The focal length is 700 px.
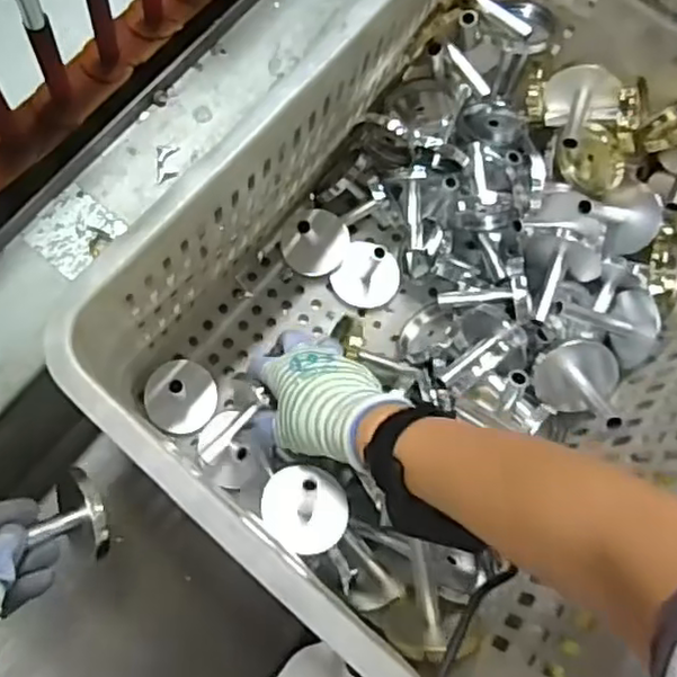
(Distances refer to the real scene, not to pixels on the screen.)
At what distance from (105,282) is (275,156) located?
0.158 m

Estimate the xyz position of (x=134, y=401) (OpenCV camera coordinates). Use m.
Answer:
(-0.187, 0.056, 0.629)

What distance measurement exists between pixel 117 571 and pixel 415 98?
51.3 centimetres

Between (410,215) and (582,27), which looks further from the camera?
(410,215)

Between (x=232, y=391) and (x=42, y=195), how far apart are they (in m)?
0.252

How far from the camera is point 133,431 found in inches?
14.54

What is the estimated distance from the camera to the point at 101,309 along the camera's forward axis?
400mm

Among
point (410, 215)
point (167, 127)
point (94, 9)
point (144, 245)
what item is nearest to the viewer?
point (144, 245)

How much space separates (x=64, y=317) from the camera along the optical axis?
1.215ft

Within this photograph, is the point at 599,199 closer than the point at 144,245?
No

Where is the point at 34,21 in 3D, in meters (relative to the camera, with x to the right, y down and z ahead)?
(-0.193, -0.202, 0.399)

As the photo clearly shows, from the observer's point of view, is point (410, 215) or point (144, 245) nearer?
point (144, 245)

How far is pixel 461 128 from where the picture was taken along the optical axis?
69.1cm

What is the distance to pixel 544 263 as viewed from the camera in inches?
24.57

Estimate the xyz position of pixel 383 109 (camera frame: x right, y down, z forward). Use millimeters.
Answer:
(41, -217, 650)

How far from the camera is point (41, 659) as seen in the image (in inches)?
23.53

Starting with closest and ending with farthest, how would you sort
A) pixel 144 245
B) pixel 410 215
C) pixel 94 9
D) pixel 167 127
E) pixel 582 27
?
pixel 144 245, pixel 94 9, pixel 167 127, pixel 582 27, pixel 410 215

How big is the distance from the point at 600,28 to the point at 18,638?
712 mm

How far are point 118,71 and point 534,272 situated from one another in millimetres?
387

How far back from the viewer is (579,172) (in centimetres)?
66.9

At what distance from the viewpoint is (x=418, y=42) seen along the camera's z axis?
602 millimetres

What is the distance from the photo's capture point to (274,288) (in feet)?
2.233

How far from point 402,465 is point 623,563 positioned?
0.155m
